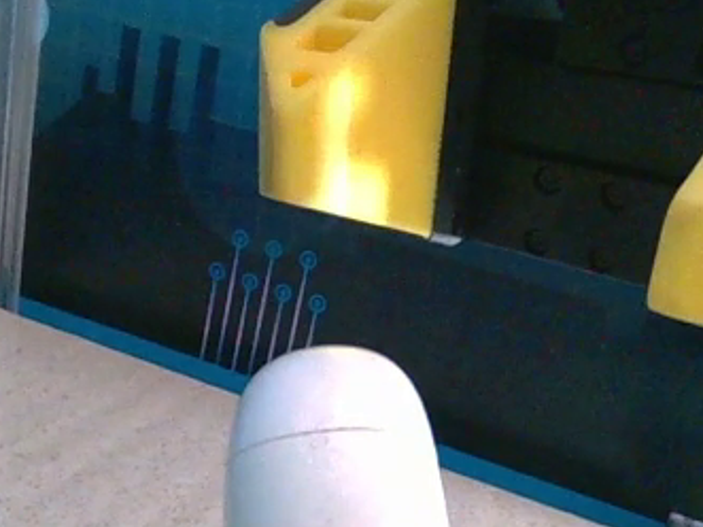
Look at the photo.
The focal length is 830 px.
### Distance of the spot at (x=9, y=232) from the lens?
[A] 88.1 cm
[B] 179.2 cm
A

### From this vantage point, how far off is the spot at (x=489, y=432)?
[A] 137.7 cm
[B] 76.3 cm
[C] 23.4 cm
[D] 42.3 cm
B

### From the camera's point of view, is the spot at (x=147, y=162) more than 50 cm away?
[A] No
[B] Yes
B

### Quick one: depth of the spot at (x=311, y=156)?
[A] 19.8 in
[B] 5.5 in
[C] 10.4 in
B

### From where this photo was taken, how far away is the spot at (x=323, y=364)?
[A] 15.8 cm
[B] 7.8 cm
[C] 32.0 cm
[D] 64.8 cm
B

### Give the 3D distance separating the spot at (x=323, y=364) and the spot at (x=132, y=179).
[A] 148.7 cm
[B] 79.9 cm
B

